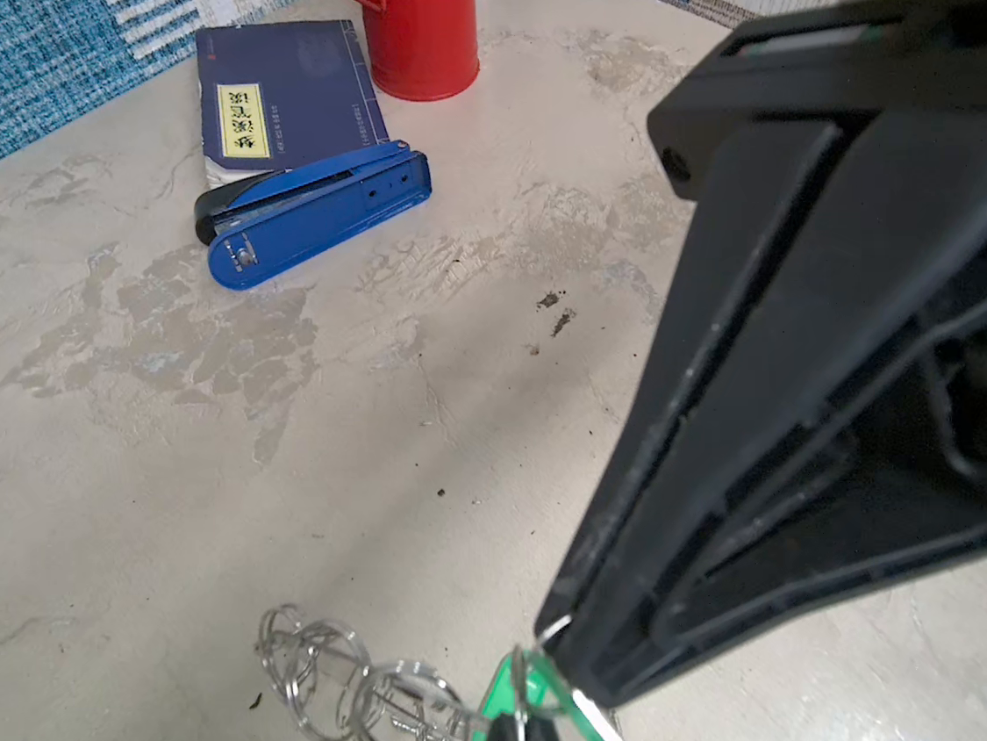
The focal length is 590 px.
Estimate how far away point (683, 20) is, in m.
0.556
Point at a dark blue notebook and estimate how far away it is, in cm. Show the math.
Pixel: (291, 110)
Edges: (202, 109), (368, 70)
Size in pixels = √((368 − 202)² + (109 − 70)²) = 171 px
Real size ≈ 13.1 cm
Distance = focal length × real size ÷ size in pixels = 590 × 13.1 ÷ 171 = 45.2 cm
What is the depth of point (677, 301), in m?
0.087
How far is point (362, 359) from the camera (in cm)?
35.2
